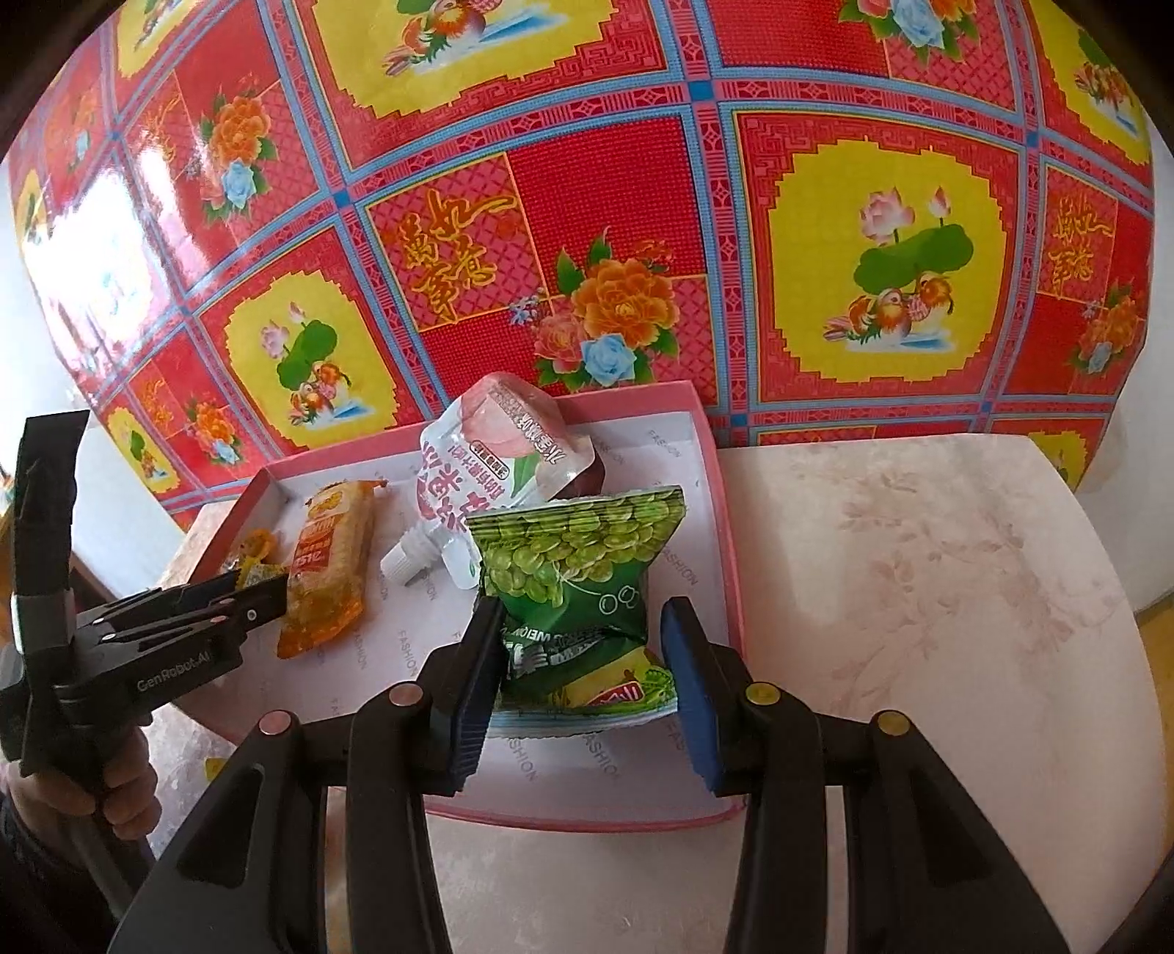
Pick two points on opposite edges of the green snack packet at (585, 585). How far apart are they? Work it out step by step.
Actual span ≈ 5.2 cm
Opposite edges: (574, 500), (602, 713)
Span in pixels = sqrt((602 - 574)^2 + (713 - 500)^2) = 215 px
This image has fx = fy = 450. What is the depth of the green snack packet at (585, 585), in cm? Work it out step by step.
Distance from the camera = focal length * actual span / span in pixels = 450 * 5.2 / 215 = 10.9 cm
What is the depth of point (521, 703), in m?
0.097
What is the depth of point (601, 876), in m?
0.092
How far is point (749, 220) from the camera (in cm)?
13.5
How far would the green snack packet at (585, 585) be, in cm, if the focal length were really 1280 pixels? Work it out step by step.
Distance from the camera = focal length * actual span / span in pixels = 1280 * 5.2 / 215 = 31.0 cm
